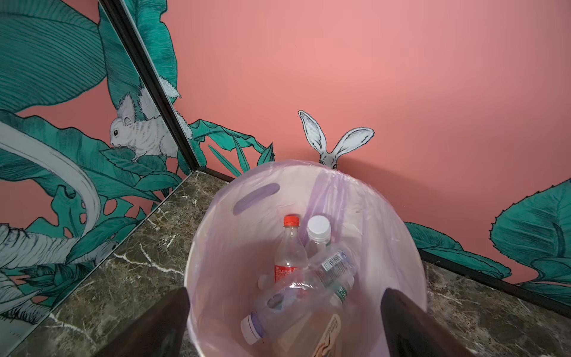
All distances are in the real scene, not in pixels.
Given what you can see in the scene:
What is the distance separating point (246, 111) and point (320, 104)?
0.668ft

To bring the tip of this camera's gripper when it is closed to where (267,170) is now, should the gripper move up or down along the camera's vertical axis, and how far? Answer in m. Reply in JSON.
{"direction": "up", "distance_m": 0.070}

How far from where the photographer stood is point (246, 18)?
1.235ft

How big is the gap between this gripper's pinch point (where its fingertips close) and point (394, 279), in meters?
0.218

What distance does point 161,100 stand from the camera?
622mm

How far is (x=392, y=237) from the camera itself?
257 millimetres

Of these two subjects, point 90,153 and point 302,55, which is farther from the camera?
point 90,153

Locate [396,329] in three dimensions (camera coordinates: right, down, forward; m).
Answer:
(0.045, 0.054, 0.080)

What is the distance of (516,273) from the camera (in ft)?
1.491

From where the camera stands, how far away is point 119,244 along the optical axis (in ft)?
2.123

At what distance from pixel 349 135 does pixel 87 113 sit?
2.054 ft

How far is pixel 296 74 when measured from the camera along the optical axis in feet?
1.313

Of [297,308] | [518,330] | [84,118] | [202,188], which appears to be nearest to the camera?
[297,308]

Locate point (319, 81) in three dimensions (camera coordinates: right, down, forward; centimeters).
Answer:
(7.0, -18.6, 39.0)

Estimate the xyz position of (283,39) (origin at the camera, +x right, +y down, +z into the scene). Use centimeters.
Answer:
(0.1, -25.0, 37.0)

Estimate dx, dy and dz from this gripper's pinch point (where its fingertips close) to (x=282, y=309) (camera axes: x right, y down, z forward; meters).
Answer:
(0.001, 0.128, 0.211)

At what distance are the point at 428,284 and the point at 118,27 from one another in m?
0.942

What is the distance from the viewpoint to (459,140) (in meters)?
0.344

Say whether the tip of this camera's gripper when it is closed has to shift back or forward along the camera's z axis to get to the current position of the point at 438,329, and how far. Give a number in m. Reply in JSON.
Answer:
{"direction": "back", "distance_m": 0.029}

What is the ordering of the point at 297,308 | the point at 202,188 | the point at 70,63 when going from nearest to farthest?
1. the point at 297,308
2. the point at 70,63
3. the point at 202,188

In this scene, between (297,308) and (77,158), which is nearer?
(297,308)

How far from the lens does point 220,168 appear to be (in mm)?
763

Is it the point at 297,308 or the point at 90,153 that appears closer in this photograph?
the point at 297,308

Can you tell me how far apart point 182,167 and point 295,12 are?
0.651m

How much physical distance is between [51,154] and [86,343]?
40.2 cm

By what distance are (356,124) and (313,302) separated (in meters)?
0.319

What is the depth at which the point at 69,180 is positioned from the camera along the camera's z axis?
490mm
